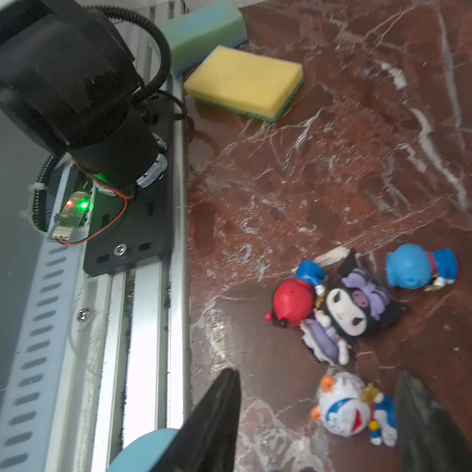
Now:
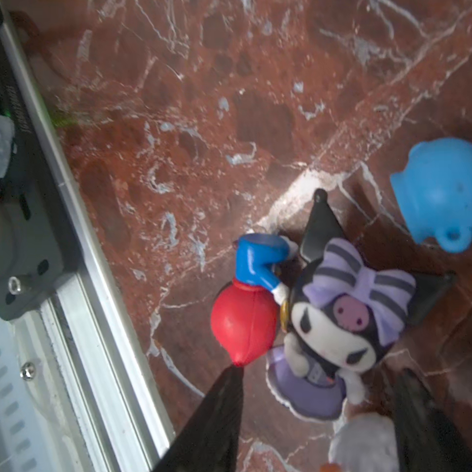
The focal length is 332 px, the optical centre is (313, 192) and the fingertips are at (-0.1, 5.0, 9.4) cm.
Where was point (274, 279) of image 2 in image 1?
[318, 282]
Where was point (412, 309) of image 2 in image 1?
[385, 316]
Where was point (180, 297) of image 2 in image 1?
[236, 293]
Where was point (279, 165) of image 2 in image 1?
[326, 239]
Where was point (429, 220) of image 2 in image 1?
[402, 273]
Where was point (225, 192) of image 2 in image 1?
[289, 243]
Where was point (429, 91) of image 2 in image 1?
[408, 231]
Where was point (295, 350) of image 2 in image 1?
[324, 314]
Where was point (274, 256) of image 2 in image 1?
[320, 272]
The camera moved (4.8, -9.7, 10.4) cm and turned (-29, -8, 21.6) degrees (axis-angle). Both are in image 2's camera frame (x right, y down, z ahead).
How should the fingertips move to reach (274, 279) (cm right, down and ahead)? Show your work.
In image 1: (318, 282)
Lens distortion: small
Corrected for the turn = (318, 282) rotated by (29, 8, -21.6) degrees = (366, 97)
Disparity in y = 97 − 279 = -182 px
Pixels from centre = 97 − 192 = -95 px
Depth = (focal length × move down − pixels from centre × move ahead) / disparity = (332 × (-9.7) − (-95) × 10.4) / (-182) = (-3220.4 − (-988)) / (-182) = -2232.4 / (-182) = 12.3 cm
Right of the camera ≈ -1.4 cm
Down from the camera ≈ 3.0 cm
Offset = (right, down, depth) − fingertips = (-1.4, 3.0, 12.3) − (-0.1, 5.0, 9.4) = (-1.3, -2.0, 2.9) cm
Would the fingertips close on that exact spot? no
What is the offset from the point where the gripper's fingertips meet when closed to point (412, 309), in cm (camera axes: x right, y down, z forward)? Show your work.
In image 1: (385, 316)
Lens distortion: small
Corrected for the turn = (385, 316) rotated by (29, 8, -21.6) degrees = (442, 103)
Disparity in y = 103 − 309 = -206 px
Pixels from centre = 103 − 192 = -89 px
Depth = (focal length × move down − pixels from centre × move ahead) / disparity = (332 × (-9.7) − (-89) × 10.4) / (-206) = (-3220.4 − (-925.6)) / (-206) = -2294.8 / (-206) = 11.1 cm
Right of the camera ≈ 3.3 cm
Down from the camera ≈ 3.7 cm
Offset = (right, down, depth) − fingertips = (3.3, 3.7, 11.1) − (-0.1, 5.0, 9.4) = (3.4, -1.3, 1.7) cm
Would the fingertips close on that exact spot? no
